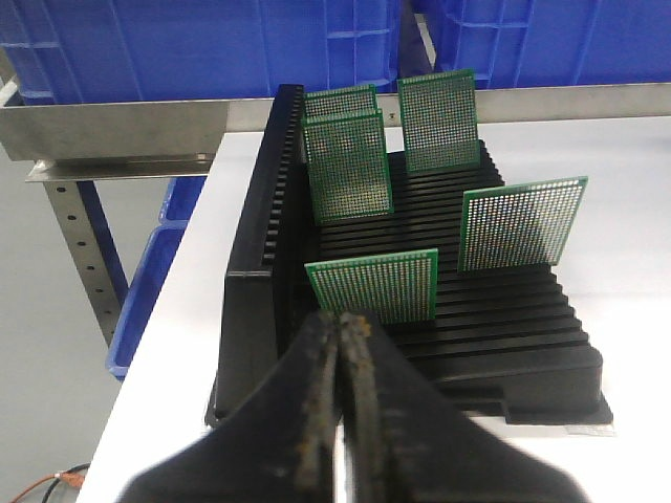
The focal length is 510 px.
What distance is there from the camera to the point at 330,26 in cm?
51.5

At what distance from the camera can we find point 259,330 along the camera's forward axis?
23.8 centimetres

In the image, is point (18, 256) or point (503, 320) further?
point (18, 256)

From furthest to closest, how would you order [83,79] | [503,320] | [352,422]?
[83,79] → [503,320] → [352,422]

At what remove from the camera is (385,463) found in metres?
0.068

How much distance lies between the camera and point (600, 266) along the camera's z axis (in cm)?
36.5

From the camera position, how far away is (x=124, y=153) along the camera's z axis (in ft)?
1.973

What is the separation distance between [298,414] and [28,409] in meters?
1.326

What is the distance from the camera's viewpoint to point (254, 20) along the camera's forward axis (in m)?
0.512

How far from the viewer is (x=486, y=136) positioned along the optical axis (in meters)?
0.544

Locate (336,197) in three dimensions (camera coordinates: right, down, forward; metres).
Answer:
(0.000, -0.023, 0.383)

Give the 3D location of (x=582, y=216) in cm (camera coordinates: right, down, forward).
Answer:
(19.8, -1.0, 41.7)

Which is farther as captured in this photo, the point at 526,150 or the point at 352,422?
the point at 526,150

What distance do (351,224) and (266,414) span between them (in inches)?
12.04

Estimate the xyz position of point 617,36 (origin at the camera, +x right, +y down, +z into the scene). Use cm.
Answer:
(28.5, -19.5, 52.7)

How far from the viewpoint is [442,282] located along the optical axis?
31.2 centimetres

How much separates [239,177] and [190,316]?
7.29 inches

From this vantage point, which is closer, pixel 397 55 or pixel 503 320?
pixel 503 320

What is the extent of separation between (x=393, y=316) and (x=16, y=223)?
1859 millimetres

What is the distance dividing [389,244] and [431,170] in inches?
4.07

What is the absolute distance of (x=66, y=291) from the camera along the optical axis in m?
1.463

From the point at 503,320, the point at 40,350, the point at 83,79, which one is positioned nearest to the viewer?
the point at 503,320
